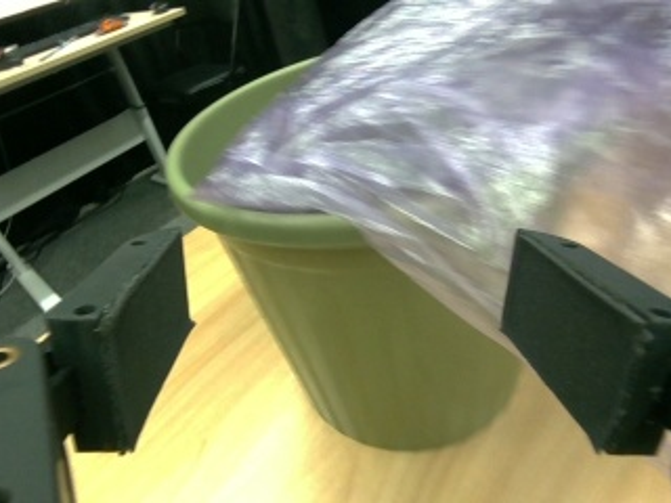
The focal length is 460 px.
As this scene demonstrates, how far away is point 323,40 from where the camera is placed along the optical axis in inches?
58.26

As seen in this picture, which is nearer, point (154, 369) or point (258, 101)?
point (154, 369)

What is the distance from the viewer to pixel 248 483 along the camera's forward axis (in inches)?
11.57

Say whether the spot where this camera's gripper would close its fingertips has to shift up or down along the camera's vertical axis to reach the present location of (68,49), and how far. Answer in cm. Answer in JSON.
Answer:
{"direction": "up", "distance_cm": 64.2}

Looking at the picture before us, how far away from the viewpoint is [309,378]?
10.82 inches

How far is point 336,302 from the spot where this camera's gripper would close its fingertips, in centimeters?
8.9

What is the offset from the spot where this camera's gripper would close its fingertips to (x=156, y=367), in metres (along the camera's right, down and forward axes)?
(-0.038, 0.015, -0.027)

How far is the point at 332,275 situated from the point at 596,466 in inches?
8.22

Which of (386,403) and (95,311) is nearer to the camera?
(95,311)

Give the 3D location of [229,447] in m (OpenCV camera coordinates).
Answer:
(-0.075, 0.138, 0.316)

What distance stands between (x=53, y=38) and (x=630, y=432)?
74.92 inches

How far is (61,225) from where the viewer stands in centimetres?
198.3

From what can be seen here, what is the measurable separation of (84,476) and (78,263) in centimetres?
167.0

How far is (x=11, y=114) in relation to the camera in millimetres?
1693

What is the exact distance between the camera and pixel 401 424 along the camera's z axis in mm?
272

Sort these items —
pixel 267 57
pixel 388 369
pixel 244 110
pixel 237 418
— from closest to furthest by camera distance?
pixel 388 369 → pixel 244 110 → pixel 237 418 → pixel 267 57

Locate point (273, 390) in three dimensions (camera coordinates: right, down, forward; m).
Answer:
(-0.048, 0.107, 0.347)

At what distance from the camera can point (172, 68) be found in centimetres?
218.2

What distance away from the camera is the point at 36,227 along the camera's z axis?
191.0cm

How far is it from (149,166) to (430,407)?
2289mm

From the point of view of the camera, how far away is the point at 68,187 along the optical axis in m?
1.995

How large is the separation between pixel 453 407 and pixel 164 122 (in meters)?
2.204

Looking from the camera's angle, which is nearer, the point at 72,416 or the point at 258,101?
the point at 72,416

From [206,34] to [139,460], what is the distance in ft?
7.363

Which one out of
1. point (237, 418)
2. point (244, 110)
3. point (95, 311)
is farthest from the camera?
point (237, 418)

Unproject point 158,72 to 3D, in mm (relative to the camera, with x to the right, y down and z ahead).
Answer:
(-853, -863, 2137)

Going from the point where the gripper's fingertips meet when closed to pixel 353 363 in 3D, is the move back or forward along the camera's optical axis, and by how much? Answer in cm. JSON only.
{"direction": "forward", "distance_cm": 12.1}
